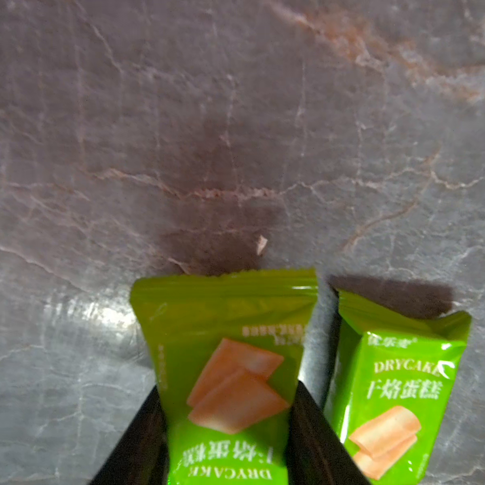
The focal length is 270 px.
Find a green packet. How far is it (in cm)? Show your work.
Location: (399, 354)
Edges: (330, 382), (447, 402)
Size in pixels = √((447 − 330)² + (402 − 382)²) = 119 px
Real size ≈ 4.4 cm
Distance = focal length × real size ÷ size in pixels = 270 × 4.4 ÷ 119 = 10.0 cm
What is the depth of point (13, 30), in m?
0.08
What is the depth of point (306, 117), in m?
0.09
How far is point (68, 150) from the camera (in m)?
0.08
